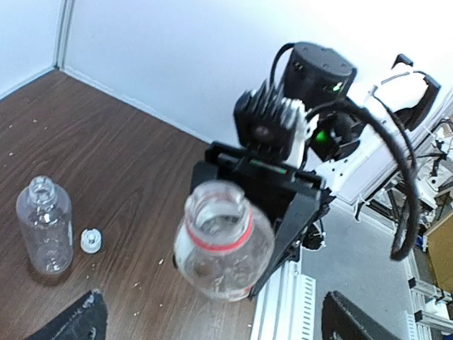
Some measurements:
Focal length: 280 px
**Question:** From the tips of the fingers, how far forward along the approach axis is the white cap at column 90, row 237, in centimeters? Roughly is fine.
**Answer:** About 25 cm, forward only.

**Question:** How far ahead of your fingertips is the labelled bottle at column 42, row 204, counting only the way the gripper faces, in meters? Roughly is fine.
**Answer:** That'd be 0.15 m.

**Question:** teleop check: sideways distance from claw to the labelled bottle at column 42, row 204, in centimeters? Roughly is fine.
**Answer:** It's 18 cm left.

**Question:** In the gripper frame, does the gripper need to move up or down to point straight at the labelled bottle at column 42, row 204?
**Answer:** It's down.

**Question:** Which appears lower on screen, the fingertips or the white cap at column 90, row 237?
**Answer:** The fingertips are lower in the shot.

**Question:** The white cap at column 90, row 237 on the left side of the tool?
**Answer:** Yes.

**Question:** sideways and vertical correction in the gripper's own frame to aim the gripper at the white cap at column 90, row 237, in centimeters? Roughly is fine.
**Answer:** Move 19 cm left and 18 cm down.

